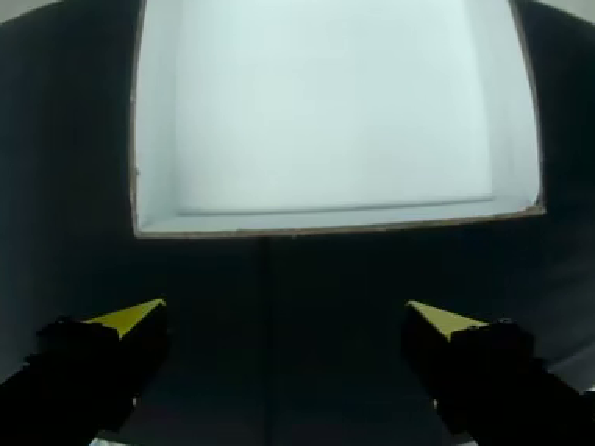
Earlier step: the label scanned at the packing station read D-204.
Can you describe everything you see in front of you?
An open, empty box with a pale interior and brownish cardboard edges sits on a dark surface. Two dark gripper fingers with yellow-green parts reach in from the lower left and lower right.

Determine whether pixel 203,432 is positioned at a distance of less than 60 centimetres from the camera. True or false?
True

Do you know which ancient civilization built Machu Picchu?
Machu Picchu was built by the Inca civilization.

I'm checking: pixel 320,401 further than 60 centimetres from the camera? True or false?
False

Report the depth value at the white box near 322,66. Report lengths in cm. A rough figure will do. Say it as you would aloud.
Thirty-three centimetres

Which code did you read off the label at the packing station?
D-204

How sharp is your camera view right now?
Somewhat soft and blurry

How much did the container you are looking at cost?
I can't tell its price from a photo.

